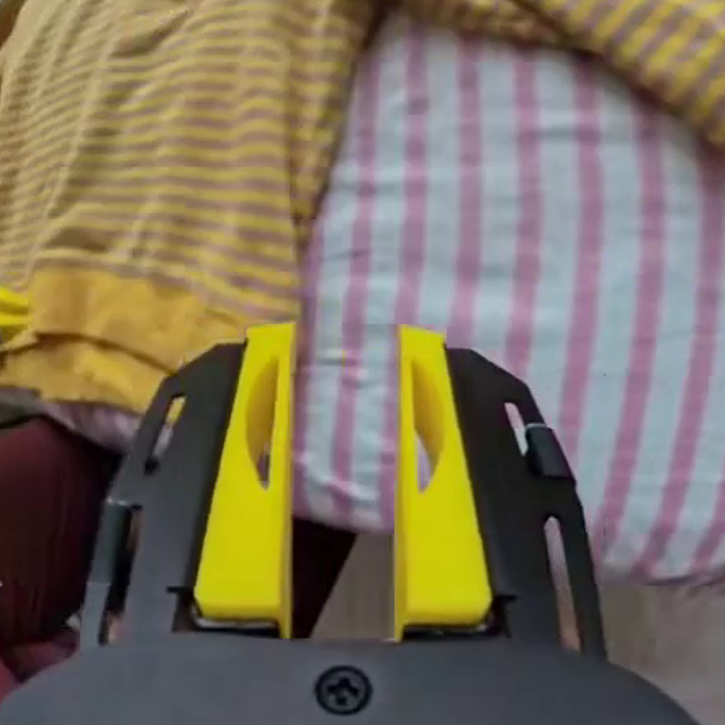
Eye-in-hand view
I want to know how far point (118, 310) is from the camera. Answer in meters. 0.355 m.
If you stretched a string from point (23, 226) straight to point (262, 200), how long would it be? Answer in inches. 13.1 in.
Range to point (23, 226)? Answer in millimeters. 407 mm.
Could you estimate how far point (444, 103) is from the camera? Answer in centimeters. 24.8 cm.
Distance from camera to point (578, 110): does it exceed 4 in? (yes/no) Yes.
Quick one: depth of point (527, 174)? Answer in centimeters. 23.5 cm.
